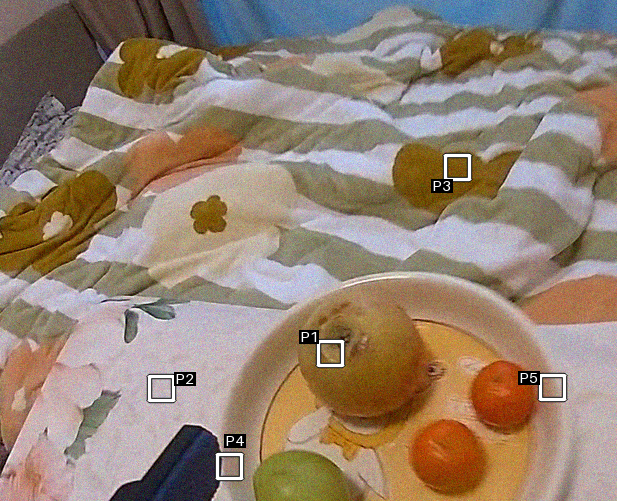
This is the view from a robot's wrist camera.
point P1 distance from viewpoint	25.3 centimetres
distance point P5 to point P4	18.6 centimetres
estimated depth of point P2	35.5 centimetres
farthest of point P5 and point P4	point P4
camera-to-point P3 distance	65.3 centimetres
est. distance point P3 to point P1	47.7 centimetres
